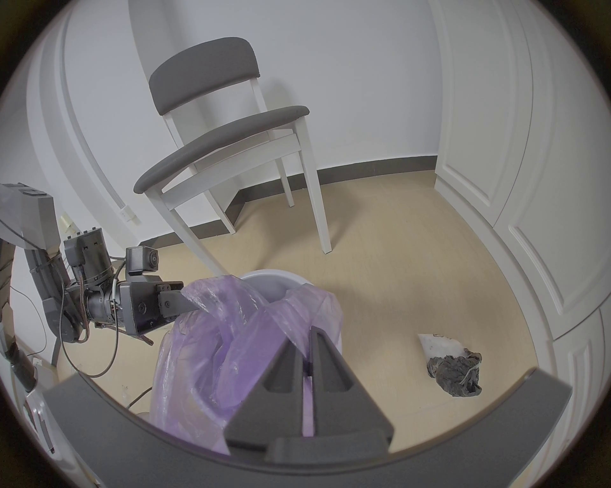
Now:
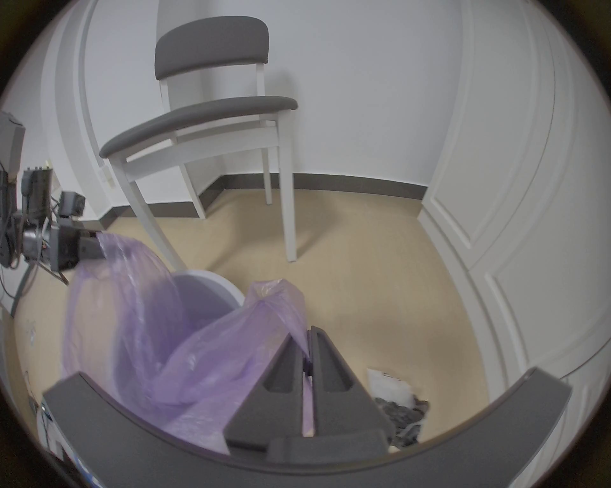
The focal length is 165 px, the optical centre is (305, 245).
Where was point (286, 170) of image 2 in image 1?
[311, 169]
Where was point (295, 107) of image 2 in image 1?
[307, 112]
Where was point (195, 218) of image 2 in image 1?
[226, 234]
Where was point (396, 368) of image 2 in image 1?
[445, 329]
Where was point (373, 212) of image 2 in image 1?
[391, 192]
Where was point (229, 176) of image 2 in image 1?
[246, 189]
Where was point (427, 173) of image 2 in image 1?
[432, 144]
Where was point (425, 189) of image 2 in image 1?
[435, 158]
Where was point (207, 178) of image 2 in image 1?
[228, 195]
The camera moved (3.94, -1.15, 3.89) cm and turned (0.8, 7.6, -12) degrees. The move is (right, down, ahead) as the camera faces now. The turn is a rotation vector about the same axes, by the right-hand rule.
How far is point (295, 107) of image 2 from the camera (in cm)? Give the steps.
In image 1: (307, 112)
Lens distortion: too large to triangulate
Estimated depth ≈ 24.1 cm
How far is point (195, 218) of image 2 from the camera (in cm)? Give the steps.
In image 1: (226, 234)
Lens distortion: too large to triangulate
Estimated depth ≈ 70.1 cm
